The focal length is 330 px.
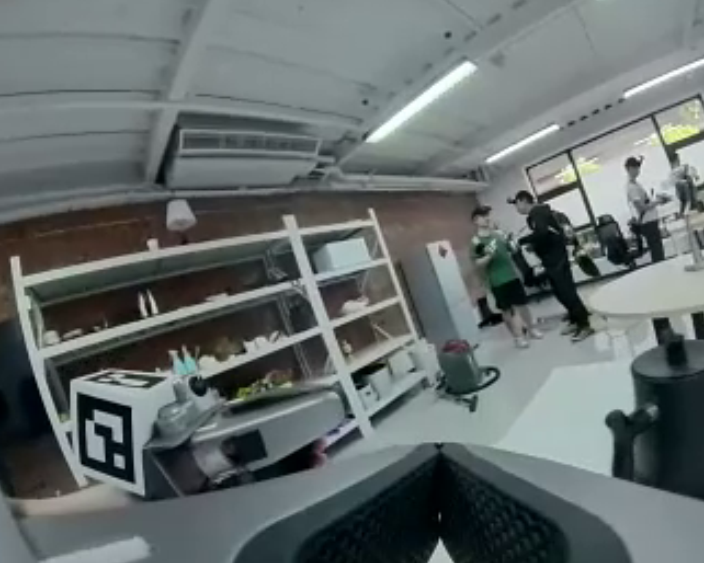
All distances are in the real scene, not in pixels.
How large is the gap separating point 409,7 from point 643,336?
10.592ft

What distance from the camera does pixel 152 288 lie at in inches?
103.55

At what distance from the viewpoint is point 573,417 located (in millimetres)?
498

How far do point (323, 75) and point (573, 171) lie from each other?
4.083m

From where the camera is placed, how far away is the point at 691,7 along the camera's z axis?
4.993ft

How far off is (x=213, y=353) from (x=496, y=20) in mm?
3291

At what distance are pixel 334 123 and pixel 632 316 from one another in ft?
9.284

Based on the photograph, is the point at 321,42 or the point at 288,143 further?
the point at 288,143

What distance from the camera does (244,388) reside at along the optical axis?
258.8cm

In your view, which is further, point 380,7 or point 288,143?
point 288,143

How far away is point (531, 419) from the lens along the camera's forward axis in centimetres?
56.8

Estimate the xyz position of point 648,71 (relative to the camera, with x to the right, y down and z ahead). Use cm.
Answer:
(347.3, -271.2, 263.6)

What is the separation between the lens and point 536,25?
1811mm

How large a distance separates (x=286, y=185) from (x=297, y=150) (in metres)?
0.604

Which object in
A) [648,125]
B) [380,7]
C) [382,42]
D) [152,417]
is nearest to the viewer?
[152,417]

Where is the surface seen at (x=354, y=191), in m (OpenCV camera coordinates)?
(0.003, -1.138, 4.209)

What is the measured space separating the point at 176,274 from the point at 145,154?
1.037 metres

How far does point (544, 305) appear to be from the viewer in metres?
4.605

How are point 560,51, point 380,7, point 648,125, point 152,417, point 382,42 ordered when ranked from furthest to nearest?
point 648,125 → point 560,51 → point 382,42 → point 380,7 → point 152,417

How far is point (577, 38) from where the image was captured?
2.236 meters

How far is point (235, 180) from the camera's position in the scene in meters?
3.054

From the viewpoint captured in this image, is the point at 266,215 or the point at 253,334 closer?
the point at 253,334

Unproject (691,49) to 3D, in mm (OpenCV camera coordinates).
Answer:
(3699, -2812, 2065)
